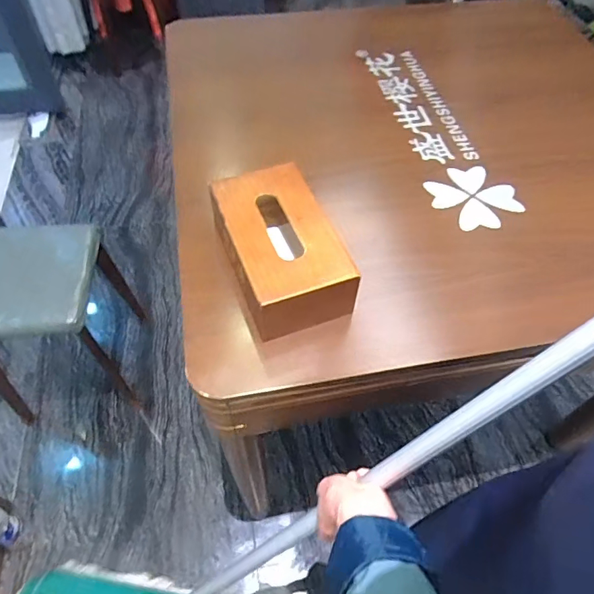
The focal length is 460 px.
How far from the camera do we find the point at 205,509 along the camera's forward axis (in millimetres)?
1172

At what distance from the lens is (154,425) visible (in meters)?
1.283

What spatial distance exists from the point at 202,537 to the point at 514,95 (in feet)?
3.921

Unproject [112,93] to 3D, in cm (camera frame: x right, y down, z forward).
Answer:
(-84.5, -93.1, 211.6)

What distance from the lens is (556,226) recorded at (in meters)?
0.713

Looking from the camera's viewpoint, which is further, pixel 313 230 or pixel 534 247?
pixel 534 247

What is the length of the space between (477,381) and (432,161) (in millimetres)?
383

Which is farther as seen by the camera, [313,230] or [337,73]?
[337,73]

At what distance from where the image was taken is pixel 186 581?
1072 mm

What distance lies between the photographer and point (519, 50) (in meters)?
0.979

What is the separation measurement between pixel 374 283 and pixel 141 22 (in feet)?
7.324

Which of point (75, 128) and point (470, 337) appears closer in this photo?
point (470, 337)

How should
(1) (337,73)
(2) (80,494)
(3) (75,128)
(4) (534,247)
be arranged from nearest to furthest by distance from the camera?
(4) (534,247) → (1) (337,73) → (2) (80,494) → (3) (75,128)

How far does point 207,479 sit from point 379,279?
83.0 centimetres

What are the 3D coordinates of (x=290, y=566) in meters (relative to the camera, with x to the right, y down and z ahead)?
(-0.015, 0.646, 1.112)

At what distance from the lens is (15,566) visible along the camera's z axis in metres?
1.099

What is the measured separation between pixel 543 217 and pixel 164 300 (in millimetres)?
1111

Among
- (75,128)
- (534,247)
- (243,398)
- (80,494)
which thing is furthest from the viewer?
(75,128)

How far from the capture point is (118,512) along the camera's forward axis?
1.153m

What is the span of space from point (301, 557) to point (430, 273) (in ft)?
2.718

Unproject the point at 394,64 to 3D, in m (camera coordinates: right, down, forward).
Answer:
(0.203, -0.483, 0.961)

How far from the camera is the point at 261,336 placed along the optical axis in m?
0.583

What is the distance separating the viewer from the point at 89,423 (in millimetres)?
1300
